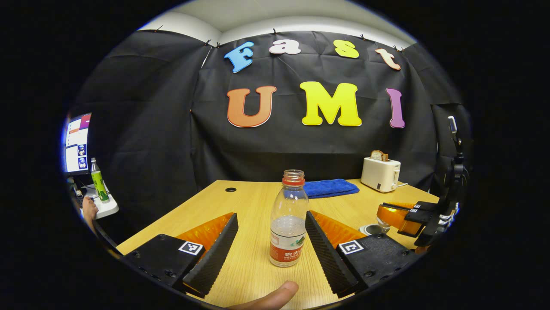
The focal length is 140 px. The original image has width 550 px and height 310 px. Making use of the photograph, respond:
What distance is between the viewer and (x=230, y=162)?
0.717 meters

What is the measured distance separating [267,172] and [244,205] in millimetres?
300

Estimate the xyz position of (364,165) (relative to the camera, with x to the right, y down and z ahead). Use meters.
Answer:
(0.467, 0.052, 0.598)

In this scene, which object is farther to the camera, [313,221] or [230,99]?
[230,99]

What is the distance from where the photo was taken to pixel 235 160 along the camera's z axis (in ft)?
2.341

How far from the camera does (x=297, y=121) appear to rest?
25.65 inches

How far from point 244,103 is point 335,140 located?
1.730 feet

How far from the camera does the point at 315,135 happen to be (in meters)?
0.645

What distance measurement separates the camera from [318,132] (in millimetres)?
643

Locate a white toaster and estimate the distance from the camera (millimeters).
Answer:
(380, 173), 467 millimeters

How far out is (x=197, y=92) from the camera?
657 millimetres

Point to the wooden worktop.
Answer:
[253, 203]

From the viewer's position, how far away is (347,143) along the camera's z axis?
0.629 m

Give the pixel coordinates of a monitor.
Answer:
[77, 144]

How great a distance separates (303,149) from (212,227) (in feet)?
1.968

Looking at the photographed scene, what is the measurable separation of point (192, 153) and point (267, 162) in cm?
44.4

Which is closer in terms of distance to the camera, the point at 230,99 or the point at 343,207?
the point at 343,207

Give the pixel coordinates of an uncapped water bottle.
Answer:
(288, 220)

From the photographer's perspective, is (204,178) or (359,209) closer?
(359,209)

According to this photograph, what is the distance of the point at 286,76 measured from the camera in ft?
2.102

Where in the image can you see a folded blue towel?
[330, 188]

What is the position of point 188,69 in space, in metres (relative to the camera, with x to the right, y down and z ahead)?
(-0.545, -0.623, 0.559)

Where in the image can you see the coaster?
(371, 229)
